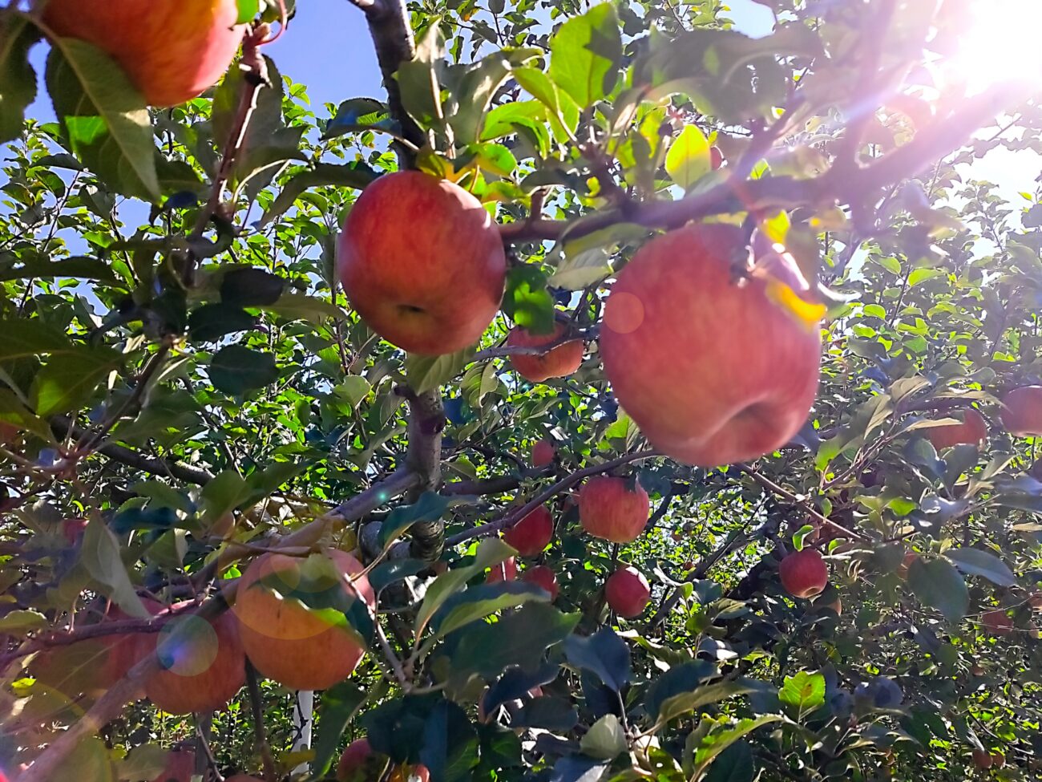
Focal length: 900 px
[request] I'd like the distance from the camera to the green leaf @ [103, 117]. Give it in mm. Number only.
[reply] 286
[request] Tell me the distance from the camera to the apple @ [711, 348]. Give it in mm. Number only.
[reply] 313
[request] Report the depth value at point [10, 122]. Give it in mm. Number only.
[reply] 304
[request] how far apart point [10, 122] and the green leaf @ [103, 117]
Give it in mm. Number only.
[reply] 44
